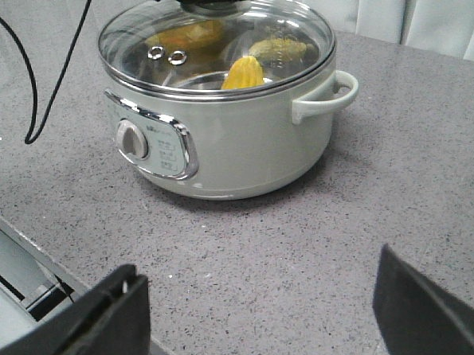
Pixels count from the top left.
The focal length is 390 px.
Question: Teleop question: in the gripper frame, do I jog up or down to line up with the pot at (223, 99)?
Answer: Up.

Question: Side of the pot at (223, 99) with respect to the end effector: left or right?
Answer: Left.

